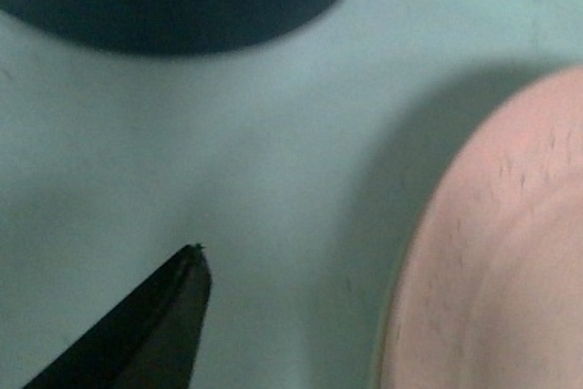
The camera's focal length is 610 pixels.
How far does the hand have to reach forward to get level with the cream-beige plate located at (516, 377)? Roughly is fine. 3 cm
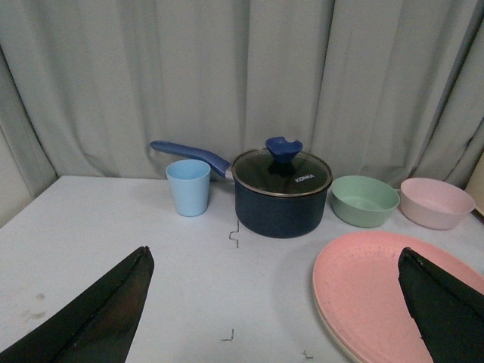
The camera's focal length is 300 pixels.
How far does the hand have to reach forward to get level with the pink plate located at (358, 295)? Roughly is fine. 19 cm
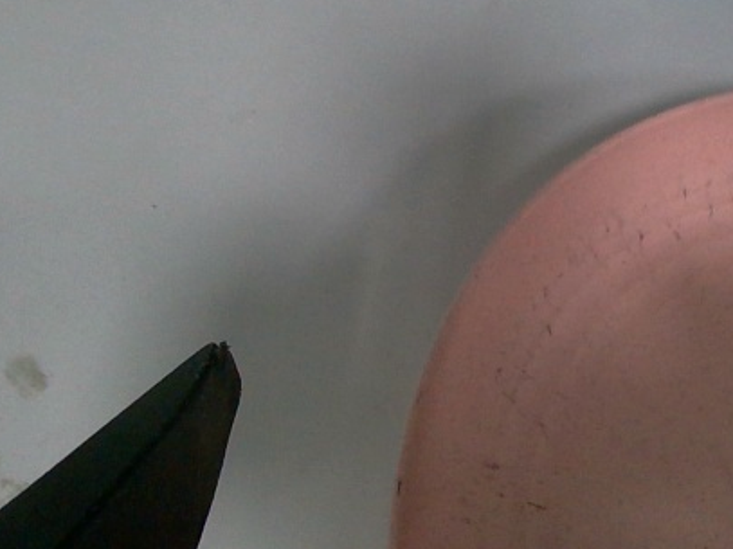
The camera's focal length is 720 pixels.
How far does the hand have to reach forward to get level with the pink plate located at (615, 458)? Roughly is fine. 4 cm
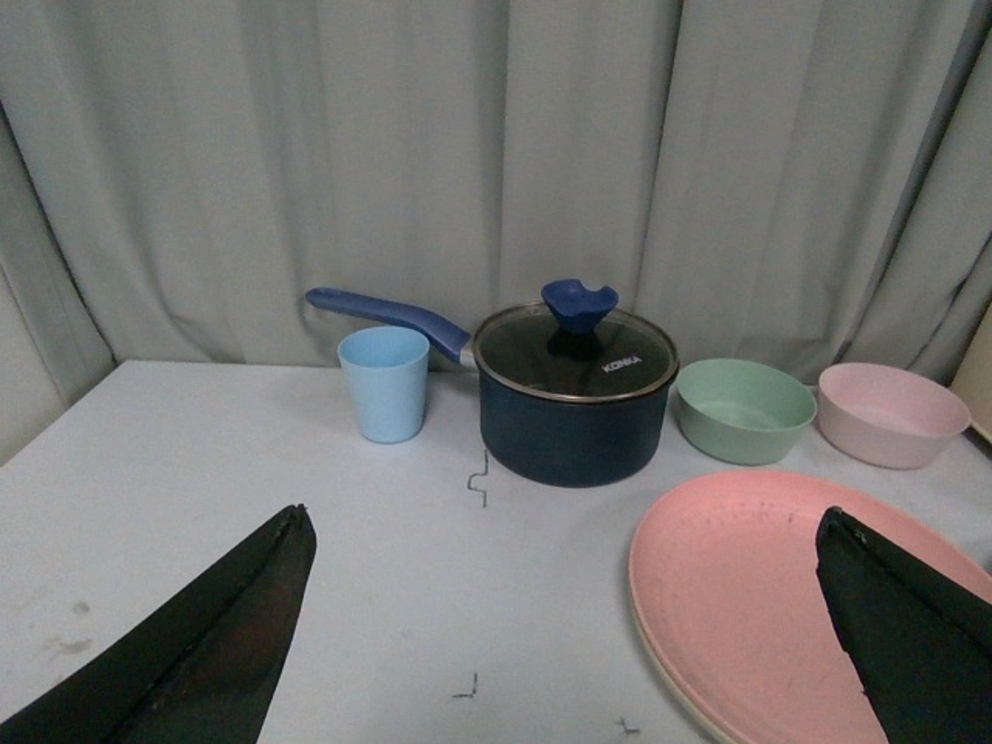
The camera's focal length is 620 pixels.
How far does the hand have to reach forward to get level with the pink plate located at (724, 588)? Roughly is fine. 21 cm
